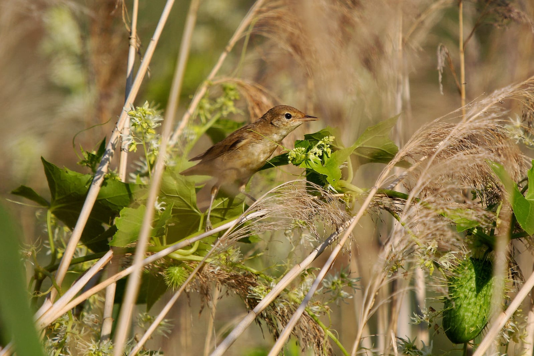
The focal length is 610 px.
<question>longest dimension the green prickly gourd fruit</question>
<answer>approximately 4.8 centimeters</answer>
